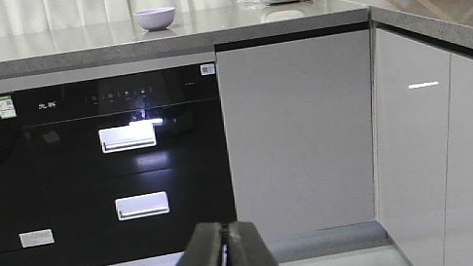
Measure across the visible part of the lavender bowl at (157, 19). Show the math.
Physical size ~ 11.7 cm
Endpoints: (137, 22), (175, 17)
Size in pixels = sqrt((175 - 137)**2 + (22 - 17)**2) = 38 px
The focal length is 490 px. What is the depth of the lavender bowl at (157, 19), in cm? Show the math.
Distance = focal length * physical size / size in pixels = 490 * 11.7 / 38 = 150.9 cm
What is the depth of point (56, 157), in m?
1.471
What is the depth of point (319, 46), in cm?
141.4
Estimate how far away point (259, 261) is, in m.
0.098
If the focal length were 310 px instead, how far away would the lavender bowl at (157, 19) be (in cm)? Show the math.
Distance = focal length * physical size / size in pixels = 310 * 11.7 / 38 = 95.4 cm
